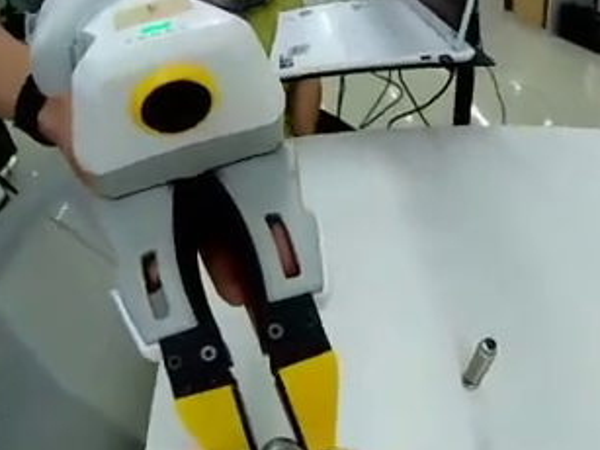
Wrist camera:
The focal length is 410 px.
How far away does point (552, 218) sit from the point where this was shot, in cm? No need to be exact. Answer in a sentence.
The camera sees point (552, 218) at a depth of 44 cm.
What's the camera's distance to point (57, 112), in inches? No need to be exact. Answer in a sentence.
Point (57, 112) sits 8 in from the camera.
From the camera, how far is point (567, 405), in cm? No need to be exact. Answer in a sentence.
Point (567, 405) is at a depth of 27 cm.
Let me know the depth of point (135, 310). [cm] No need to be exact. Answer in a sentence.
Along the camera's viewing axis, point (135, 310) is 14 cm out.
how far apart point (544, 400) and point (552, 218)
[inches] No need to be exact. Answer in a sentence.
Taking depth into account, point (544, 400) and point (552, 218) are 10 in apart.
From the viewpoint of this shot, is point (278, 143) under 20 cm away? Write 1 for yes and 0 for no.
1
